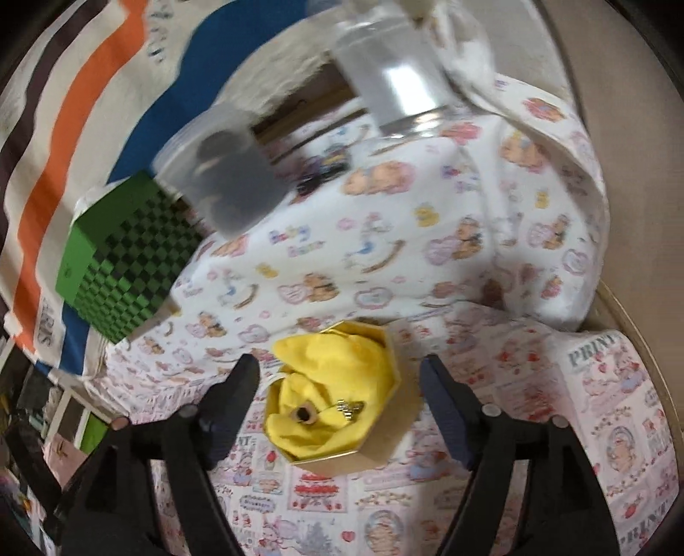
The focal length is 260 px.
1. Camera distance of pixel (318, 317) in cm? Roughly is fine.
25 centimeters from the camera.
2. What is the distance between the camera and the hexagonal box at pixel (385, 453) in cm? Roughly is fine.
Around 15 centimeters.
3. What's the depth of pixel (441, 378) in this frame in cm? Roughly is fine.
Roughly 9 centimeters.
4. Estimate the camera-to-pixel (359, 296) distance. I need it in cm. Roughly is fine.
Somewhere near 23 centimeters.
